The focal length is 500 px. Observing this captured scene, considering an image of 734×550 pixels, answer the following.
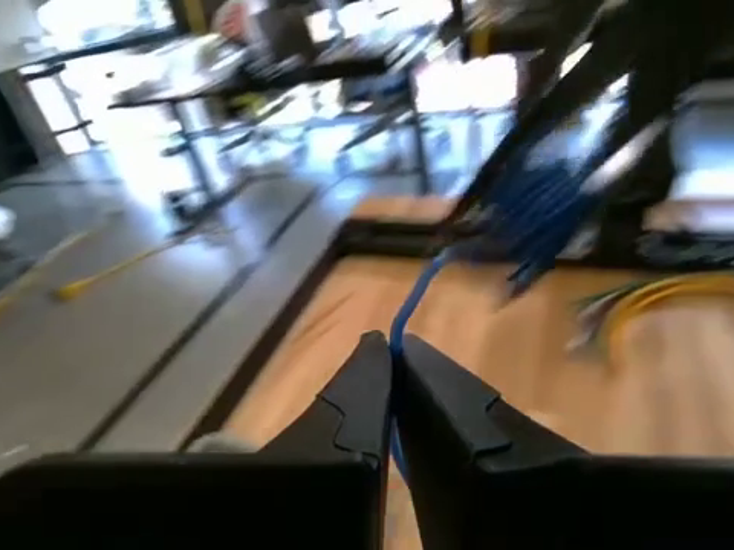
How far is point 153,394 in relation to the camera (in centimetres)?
180.7

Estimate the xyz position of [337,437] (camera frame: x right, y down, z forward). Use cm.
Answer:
(-0.4, 2.0, 6.2)

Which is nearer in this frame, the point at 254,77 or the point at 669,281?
the point at 669,281

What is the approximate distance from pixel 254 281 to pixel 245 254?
1.037 feet

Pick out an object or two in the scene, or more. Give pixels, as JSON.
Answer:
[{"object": "cord", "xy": [395, 355]}]

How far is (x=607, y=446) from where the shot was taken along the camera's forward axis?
1.416 feet

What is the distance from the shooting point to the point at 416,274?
698mm

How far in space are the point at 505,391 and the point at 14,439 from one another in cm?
195.3

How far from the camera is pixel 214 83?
2.309m

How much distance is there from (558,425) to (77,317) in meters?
2.513

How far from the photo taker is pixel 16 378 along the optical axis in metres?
2.044

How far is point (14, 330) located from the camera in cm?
237.0

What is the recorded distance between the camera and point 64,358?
6.899 feet

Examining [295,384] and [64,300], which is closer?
[295,384]

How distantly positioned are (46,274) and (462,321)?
3.034m

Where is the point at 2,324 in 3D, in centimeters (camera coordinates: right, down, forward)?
(-190.4, 25.9, 245.3)

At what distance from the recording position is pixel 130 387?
1.868 metres

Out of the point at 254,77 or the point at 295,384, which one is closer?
the point at 295,384
